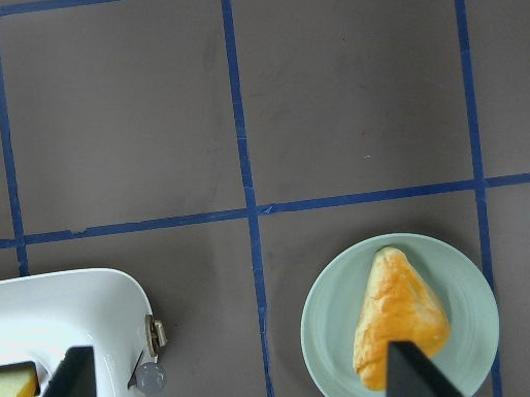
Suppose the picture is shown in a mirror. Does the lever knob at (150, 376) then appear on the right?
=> yes
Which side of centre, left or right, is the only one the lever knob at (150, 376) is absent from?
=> right
